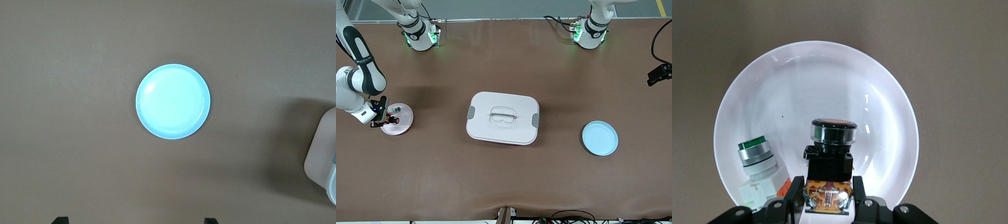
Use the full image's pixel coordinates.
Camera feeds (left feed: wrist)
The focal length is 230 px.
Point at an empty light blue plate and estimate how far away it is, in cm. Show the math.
Location: (172, 102)
Endpoints: (135, 102), (210, 102)
Size in pixels = 210 - 135 = 75 px
Physical size ~ 18.7 cm
Depth = focal length * physical size / size in pixels = 230 * 18.7 / 75 = 57.3 cm
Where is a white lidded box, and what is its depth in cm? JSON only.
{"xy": [323, 154], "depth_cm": 50.2}
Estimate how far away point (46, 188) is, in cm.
65.8
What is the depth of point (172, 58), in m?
0.57
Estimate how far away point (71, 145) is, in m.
0.63
